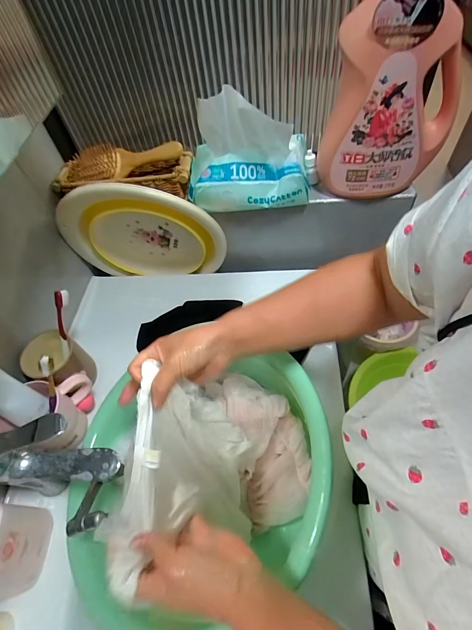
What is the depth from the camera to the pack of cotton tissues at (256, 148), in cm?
52.6
